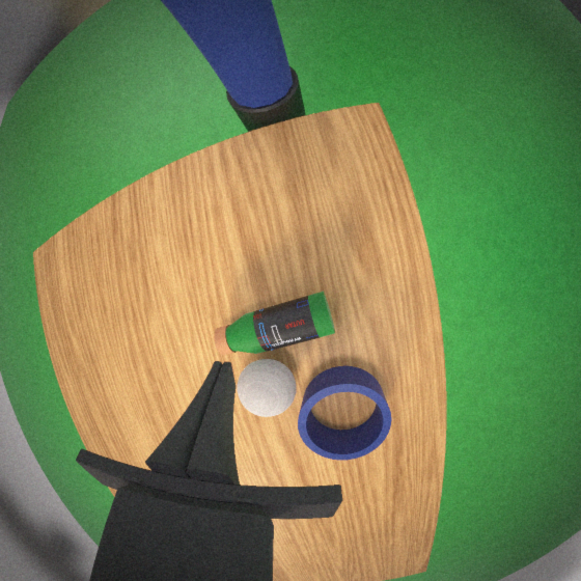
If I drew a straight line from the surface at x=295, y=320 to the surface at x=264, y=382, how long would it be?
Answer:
64 mm.
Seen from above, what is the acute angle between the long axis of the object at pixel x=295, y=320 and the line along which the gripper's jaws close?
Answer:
17 deg.
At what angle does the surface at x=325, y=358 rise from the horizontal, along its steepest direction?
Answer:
0 deg.
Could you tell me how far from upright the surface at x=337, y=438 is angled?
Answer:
0 deg.
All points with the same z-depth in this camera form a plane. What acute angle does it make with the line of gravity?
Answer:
80 deg.
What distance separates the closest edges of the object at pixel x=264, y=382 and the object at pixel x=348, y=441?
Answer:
10 mm.
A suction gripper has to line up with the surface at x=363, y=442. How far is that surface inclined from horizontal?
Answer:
89 deg.
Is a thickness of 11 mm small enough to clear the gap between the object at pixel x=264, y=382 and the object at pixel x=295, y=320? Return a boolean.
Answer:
False
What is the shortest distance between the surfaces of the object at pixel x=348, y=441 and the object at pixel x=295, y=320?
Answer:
42 mm.
